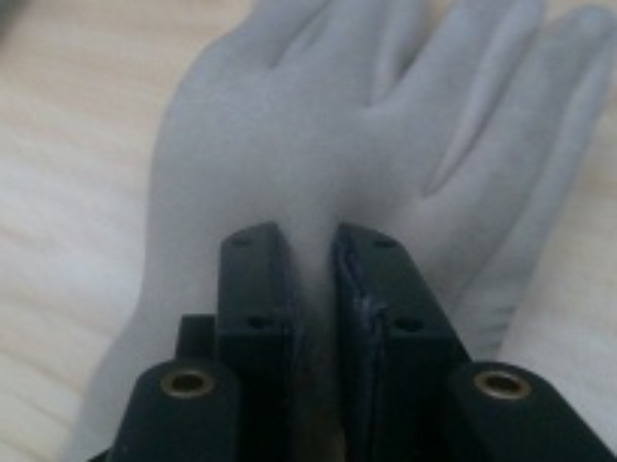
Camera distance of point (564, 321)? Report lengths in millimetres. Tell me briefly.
I'd estimate 147 millimetres.
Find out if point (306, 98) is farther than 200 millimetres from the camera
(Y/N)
N
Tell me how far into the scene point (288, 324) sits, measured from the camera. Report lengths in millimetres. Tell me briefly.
Depth: 79 millimetres.
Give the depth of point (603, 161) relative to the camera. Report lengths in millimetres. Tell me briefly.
About 171 millimetres from the camera.
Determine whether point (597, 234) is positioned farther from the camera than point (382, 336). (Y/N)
Y
